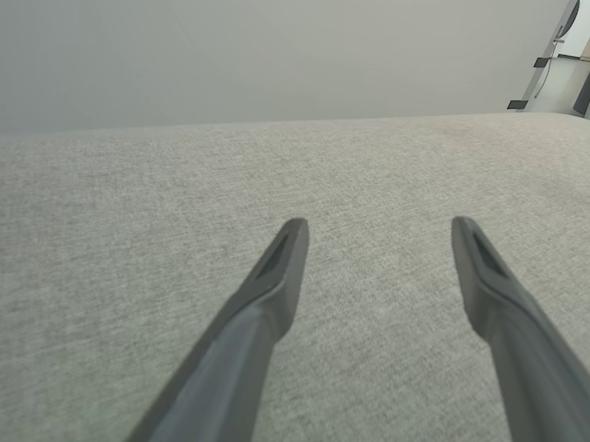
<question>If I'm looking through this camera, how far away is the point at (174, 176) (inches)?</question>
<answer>From the lens, the point at (174, 176) is about 7.4 inches away.</answer>
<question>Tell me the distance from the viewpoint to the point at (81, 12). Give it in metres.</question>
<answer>In this image, the depth of the point at (81, 12) is roughly 0.381 metres.</answer>
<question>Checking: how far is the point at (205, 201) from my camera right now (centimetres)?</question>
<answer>Along the camera's viewing axis, the point at (205, 201) is 17.0 centimetres out.</answer>
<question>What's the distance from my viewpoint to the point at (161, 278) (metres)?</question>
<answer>The camera sees the point at (161, 278) at a depth of 0.132 metres.</answer>
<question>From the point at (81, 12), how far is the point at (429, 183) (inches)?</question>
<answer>From the point at (81, 12) to the point at (429, 183) it is 15.1 inches.</answer>
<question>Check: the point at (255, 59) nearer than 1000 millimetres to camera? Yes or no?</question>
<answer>yes</answer>
